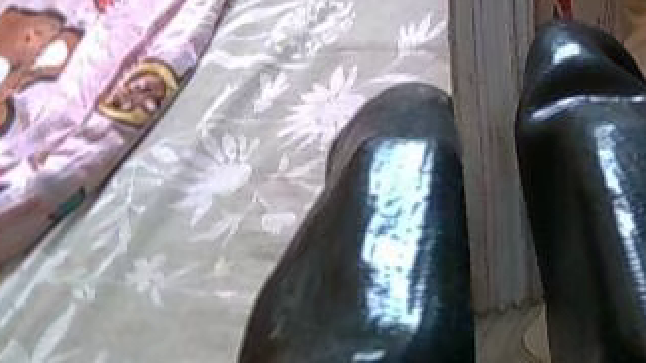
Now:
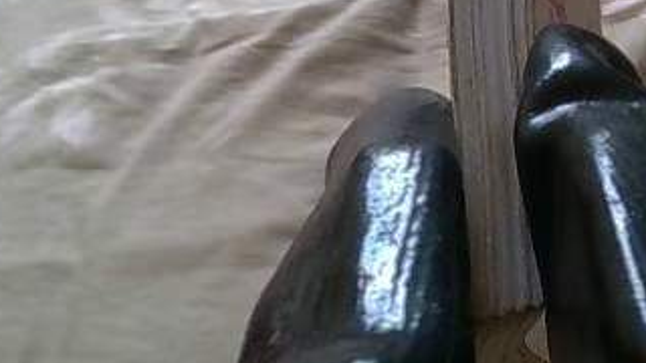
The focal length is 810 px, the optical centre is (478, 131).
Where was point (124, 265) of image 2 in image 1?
out of view
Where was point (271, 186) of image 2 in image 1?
out of view
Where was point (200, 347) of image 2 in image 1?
out of view
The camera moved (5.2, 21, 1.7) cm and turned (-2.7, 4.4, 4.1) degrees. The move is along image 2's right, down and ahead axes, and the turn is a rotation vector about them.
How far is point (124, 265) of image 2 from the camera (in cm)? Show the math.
Match in image 1: out of view, so can't triangulate
Depth by eye ~ 37.3 cm
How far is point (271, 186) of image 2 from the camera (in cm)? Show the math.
Match in image 1: out of view, so can't triangulate
Depth by eye ~ 37.7 cm
